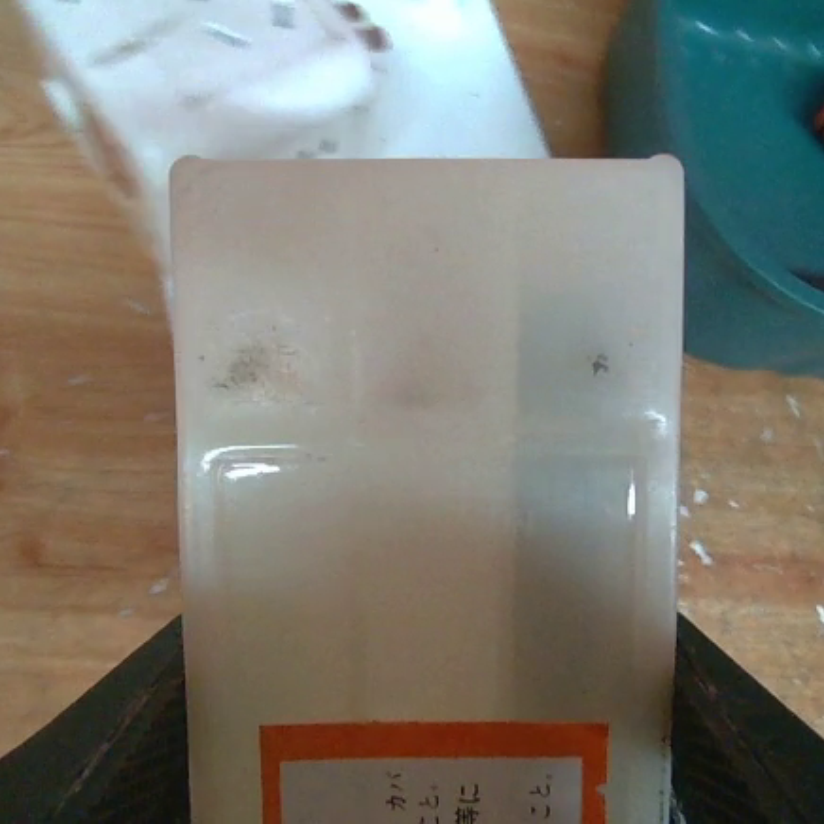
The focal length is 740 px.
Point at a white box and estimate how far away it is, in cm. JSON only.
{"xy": [426, 448], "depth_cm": 7.1}
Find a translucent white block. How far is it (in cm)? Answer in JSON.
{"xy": [426, 392], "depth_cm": 7.1}
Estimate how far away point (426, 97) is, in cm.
22.8
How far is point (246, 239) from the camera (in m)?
0.071
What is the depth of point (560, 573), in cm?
7.1
